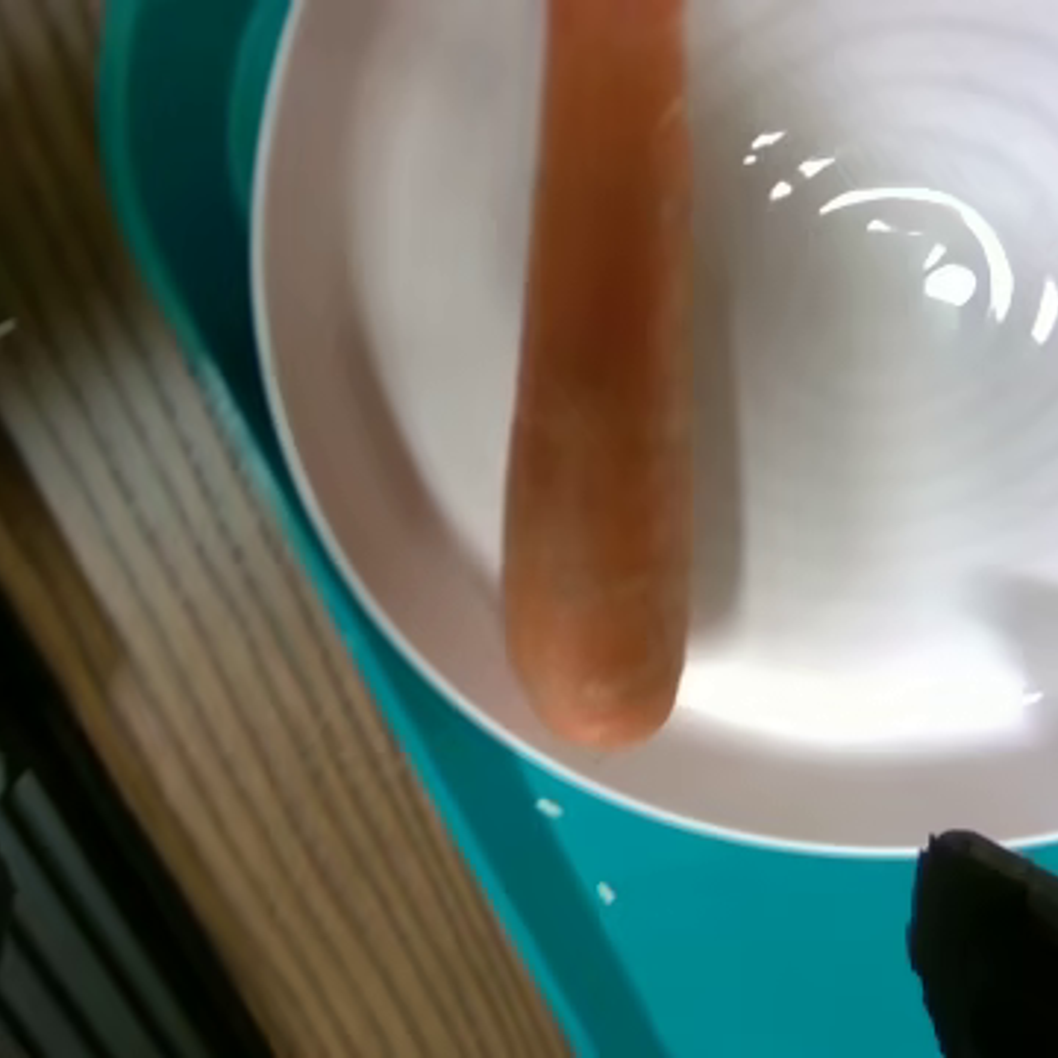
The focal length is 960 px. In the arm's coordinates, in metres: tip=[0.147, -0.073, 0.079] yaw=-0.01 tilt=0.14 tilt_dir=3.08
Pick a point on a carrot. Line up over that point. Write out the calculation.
Carrot: pixel (598, 504)
Spot straight below the gripper: (507, 591)
Offset right in the picture ≈ 0.013 m
Offset up in the picture ≈ 0.016 m
Picture right, in the arm's axes = (cos(yaw), sin(yaw)) = (cos(-0.01), sin(-0.01)) = (1.000, -0.010)
Picture up, in the arm's axes = (-sin(yaw), cos(yaw)) = (0.010, 1.000)
Move = offset right × picture right + offset up × picture up = 0.013 × (1.000, -0.010) + 0.016 × (0.010, 1.000) = (0.013, 0.016) m
Goal = tip + move = (0.147, -0.073) + (0.013, 0.016) = (0.160, -0.057) m
Distance to move = √(0.013² + 0.016²) = 0.021 m
Lined up before moving (within 0.02 m)? 0.021 ≥ 0.02, so no
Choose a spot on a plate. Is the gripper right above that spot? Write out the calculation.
Plate: pixel (1050, 224)
Spot straight below the gripper: (507, 591)
Offset right in the picture ≈ 0.075 m
Offset up in the picture ≈ 0.053 m
Picture right, in the arm's axes = (cos(yaw), sin(yaw)) = (cos(-0.01), sin(-0.01)) = (1.000, -0.010)
Picture up, in the arm's axes = (-sin(yaw), cos(yaw)) = (0.010, 1.000)
Move = offset right × picture right + offset up × picture up = 0.075 × (1.000, -0.010) + 0.053 × (0.010, 1.000) = (0.076, 0.052) m
Goal = tip + move = (0.147, -0.073) + (0.076, 0.052) = (0.223, -0.021) m
Distance to move = √(0.076² + 0.052²) = 0.092 m
Lined up (within 0.02 m)? 0.092 ≥ 0.02, so no
